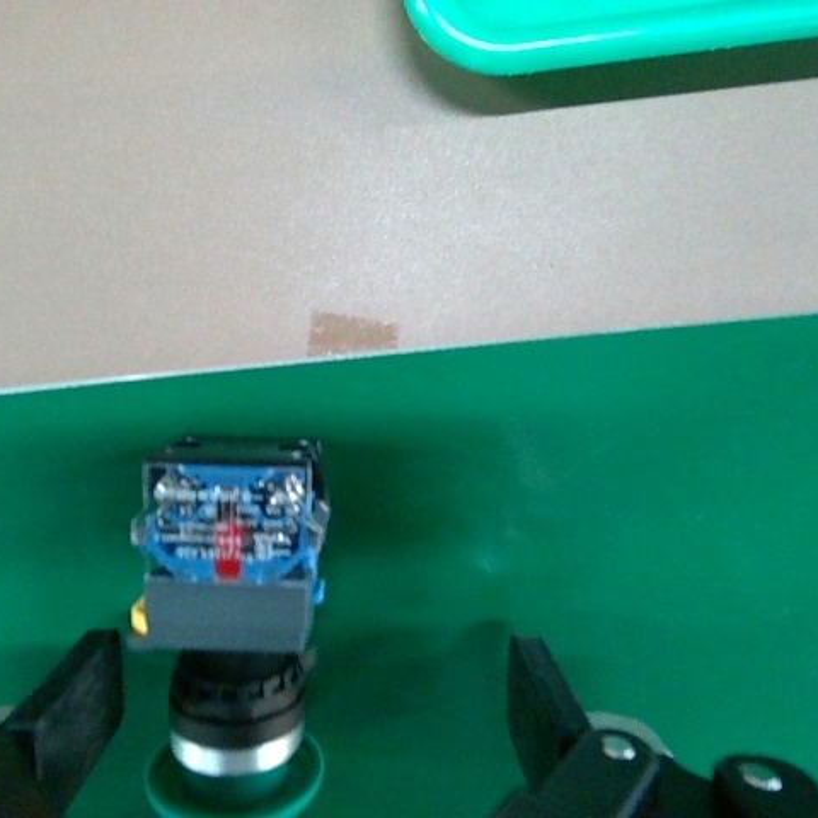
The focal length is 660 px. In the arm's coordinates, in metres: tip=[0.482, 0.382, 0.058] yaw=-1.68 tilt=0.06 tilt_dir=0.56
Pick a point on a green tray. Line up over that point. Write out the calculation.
Green tray: pixel (486, 34)
Going straight down, the gripper lands at: (320, 652)
Offset right in the image ≈ 0.046 m
Offset up in the image ≈ 0.165 m
Image right, in the arm's axes = (cos(yaw), sin(yaw)) = (cos(-1.68), sin(-1.68)) = (-0.109, -0.994)
Image up, in the arm's axes = (-sin(yaw), cos(yaw)) = (0.994, -0.109)
Move = offset right × image right + offset up × image up = 0.046 × (-0.109, -0.994) + 0.165 × (0.994, -0.109) = (0.159, -0.064) m
Target = tip + move = (0.482, 0.382) + (0.159, -0.064) = (0.641, 0.318) m
Length of the move = √(0.159² + (-0.064)²) = 0.171 m
Lined up before moving (within 0.02 m)? 0.171 ≥ 0.02, so no
